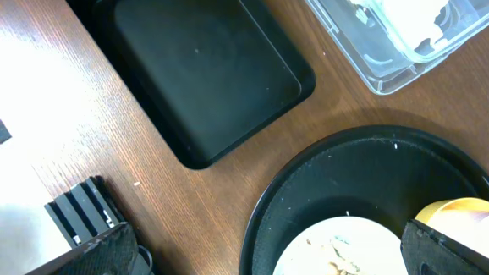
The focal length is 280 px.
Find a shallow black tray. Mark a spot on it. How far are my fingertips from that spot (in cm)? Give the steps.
Where the fingertips would meet: at (268, 237), depth ~ 9.5 cm
Shallow black tray: at (376, 171), depth ~ 36.6 cm
Ahead = object depth - fingertip depth = 36.6 - 9.5 = 27.1 cm
Right of the fingertips ~ 14.1 cm
Down from the fingertips ~ 0.8 cm
Total distance = sqrt(ahead**2 + right**2 + down**2) = sqrt(27.1**2 + 14.1**2 + 0.8**2) = 30.6 cm
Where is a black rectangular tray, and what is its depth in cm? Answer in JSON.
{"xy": [213, 69], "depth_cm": 35.7}
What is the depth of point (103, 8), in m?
0.35
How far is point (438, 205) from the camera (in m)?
0.34
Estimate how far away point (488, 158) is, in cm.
38.2
